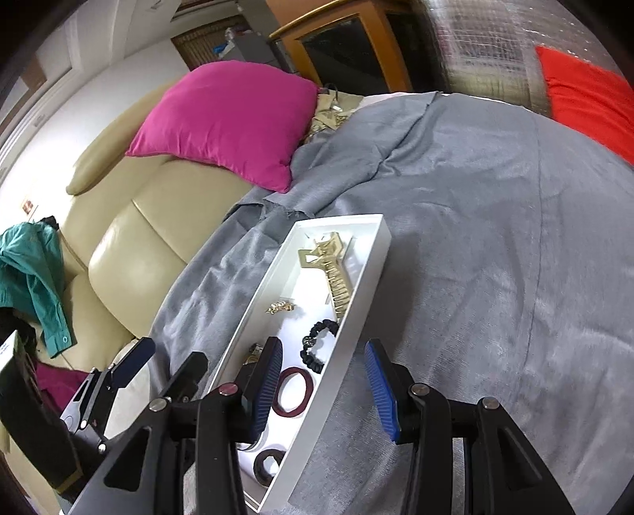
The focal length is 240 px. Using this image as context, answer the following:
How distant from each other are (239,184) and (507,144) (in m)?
0.551

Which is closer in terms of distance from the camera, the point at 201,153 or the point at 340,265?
the point at 340,265

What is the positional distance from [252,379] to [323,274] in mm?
225

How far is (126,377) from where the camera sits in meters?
0.141

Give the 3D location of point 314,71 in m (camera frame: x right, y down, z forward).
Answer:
(-0.023, -0.782, 0.668)

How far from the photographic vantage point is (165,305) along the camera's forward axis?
1.359 feet

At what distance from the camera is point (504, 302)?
0.192 m

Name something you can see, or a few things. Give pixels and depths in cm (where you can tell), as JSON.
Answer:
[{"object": "grey cloth", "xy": [475, 237], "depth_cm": 25.2}, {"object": "teal garment", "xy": [35, 269]}, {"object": "long white tray", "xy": [356, 316], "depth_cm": 23.3}, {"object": "maroon hair tie", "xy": [295, 391]}, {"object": "black scrunchie", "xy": [317, 340], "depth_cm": 25.9}]

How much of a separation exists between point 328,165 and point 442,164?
222mm

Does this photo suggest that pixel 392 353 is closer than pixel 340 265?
Yes

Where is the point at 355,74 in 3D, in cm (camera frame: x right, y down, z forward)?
(11.9, -70.8, 61.6)

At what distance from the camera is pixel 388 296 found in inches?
10.09

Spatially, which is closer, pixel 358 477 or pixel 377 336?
pixel 358 477

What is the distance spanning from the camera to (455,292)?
226 mm

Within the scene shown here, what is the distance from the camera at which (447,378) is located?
0.599 feet

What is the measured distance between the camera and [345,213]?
38.0cm

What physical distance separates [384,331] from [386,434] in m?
0.103

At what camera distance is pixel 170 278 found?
0.432m
